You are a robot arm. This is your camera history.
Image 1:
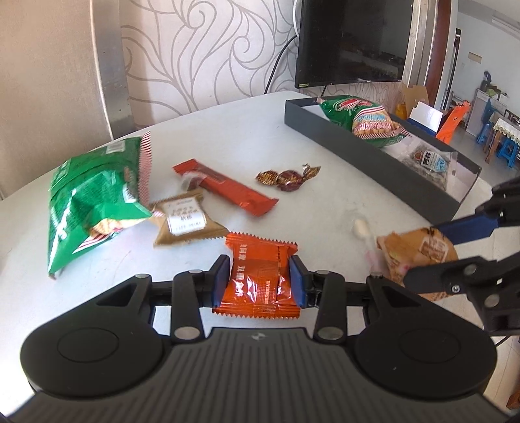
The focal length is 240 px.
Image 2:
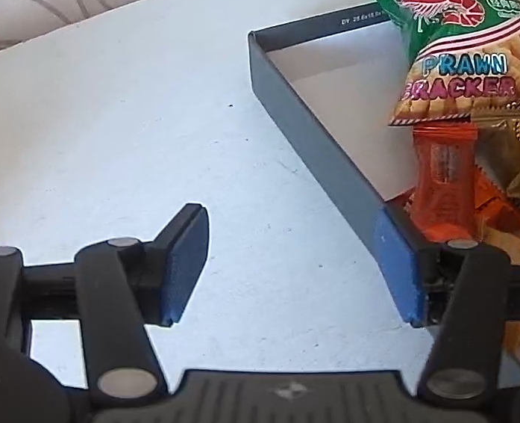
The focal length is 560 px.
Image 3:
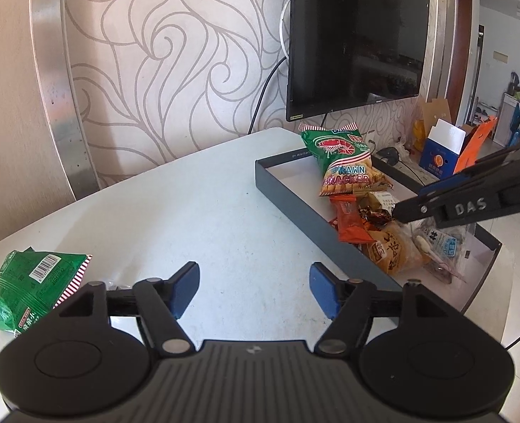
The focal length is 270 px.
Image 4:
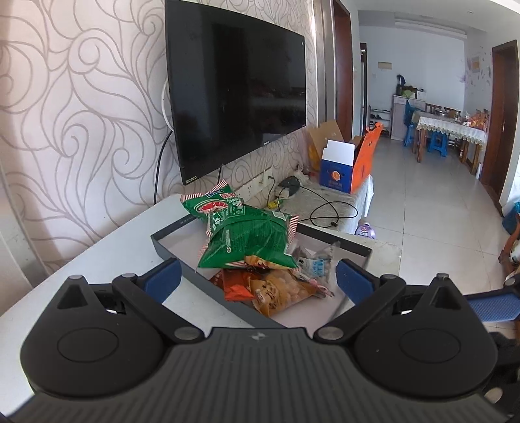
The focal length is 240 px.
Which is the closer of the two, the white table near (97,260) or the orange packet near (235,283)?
orange packet
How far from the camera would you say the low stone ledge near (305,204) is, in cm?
126.4
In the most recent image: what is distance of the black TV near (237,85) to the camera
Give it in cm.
75.8
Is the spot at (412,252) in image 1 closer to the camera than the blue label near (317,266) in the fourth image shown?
Yes.
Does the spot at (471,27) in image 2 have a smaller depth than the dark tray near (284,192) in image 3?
Yes.
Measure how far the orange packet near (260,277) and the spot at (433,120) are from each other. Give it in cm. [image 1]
140.2
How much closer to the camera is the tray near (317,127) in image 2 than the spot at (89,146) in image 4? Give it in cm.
21.3
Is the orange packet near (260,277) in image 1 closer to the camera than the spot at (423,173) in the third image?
Yes.
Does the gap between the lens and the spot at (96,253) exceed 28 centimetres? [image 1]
No.
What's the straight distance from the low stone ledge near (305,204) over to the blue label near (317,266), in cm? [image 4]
97.2
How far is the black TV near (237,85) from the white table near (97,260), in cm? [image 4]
67.9
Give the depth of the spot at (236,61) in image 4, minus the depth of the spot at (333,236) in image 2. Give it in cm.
45.3
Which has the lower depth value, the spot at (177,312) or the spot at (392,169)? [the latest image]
spot at (177,312)
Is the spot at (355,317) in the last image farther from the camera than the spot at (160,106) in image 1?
No.
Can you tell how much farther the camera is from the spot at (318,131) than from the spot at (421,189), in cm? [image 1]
10.9
